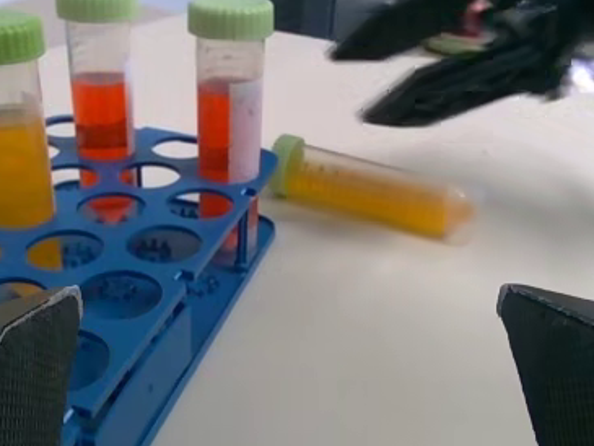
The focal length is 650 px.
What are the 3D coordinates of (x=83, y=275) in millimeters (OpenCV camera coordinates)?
(-72, 18, 212)

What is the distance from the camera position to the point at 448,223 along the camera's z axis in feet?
1.120

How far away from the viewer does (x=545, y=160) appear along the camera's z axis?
46.0 cm

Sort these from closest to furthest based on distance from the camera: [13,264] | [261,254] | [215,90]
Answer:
[13,264] < [215,90] < [261,254]

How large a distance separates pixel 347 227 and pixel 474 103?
0.088 meters

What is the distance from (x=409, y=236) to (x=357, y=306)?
72 millimetres

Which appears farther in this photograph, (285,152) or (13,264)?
(285,152)

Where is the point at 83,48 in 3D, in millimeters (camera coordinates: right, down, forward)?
(-92, -75, 271)

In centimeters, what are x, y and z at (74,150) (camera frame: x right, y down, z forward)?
(-10.7, -3.5, 30.1)

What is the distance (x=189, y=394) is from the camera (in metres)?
0.230

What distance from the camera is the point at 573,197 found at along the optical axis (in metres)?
0.408

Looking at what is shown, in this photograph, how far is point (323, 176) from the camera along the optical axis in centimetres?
36.2

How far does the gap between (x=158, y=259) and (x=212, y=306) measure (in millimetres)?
43

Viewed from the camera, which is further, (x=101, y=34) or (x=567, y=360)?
(x=101, y=34)

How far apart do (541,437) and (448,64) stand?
0.832ft

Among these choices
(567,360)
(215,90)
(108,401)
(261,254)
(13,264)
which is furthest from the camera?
(261,254)

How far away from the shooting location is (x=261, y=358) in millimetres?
252

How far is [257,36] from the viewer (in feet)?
0.841

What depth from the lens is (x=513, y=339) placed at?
101 mm

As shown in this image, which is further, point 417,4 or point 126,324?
point 417,4

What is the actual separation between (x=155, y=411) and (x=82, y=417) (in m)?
0.049

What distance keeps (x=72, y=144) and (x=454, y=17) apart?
19.8 cm

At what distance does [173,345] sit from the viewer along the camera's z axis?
21.2 cm
